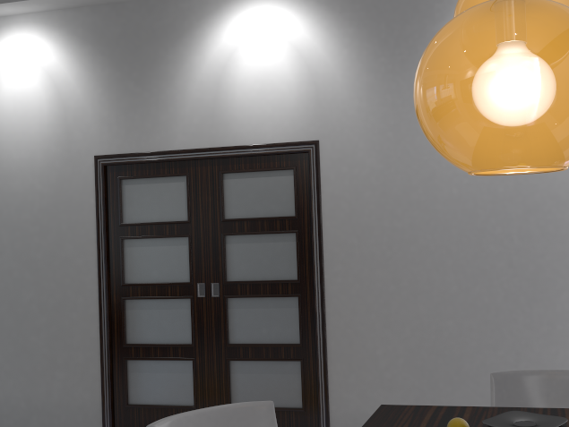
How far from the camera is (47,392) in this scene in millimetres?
6192

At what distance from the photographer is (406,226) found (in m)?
5.33

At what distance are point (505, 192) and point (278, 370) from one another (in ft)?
6.60

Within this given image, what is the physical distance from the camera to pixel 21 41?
20.7ft

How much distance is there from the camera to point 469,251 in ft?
17.1

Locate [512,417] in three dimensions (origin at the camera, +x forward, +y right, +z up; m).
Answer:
(2.58, 0.75, -0.67)

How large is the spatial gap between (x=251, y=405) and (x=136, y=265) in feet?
10.5

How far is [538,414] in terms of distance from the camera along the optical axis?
2586 mm

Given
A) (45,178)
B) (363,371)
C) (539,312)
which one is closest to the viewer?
(539,312)

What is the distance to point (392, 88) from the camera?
538cm

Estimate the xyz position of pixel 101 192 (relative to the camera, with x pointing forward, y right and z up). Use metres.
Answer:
(6.06, -1.37, 0.16)

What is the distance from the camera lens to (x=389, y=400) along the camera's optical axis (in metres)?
5.36

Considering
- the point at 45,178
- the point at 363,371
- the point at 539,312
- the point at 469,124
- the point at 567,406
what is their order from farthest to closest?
the point at 45,178 → the point at 363,371 → the point at 539,312 → the point at 567,406 → the point at 469,124

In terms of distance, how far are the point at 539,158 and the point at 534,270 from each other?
399 cm

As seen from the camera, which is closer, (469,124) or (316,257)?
(469,124)

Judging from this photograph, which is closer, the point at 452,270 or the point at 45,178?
the point at 452,270

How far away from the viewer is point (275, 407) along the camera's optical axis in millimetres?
5644

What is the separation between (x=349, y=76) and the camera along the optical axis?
5.47 m

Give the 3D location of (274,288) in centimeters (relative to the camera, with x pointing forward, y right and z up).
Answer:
(565, -7, -53)

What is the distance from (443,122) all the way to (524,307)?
13.3 feet

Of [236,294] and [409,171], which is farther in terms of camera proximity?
[236,294]

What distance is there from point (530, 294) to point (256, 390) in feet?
6.69

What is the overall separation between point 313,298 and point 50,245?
212 centimetres
